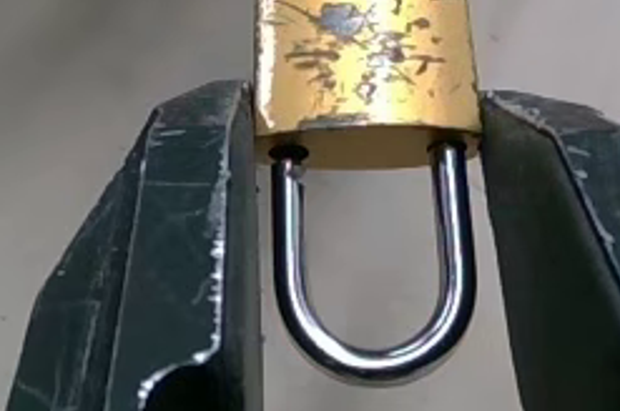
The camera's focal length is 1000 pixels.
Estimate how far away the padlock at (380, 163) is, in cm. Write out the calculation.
Real size ~ 2.0 cm
Edge pixels: (272, 170), (465, 158)
Size in the image = sqrt((465 - 272)**2 + (170 - 158)**2) = 193 px
Depth = focal length * real size / size in the image = 1000 * 2.0 / 193 = 10.4 cm
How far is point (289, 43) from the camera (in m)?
0.105
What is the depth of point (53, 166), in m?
0.196
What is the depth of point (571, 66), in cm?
23.4
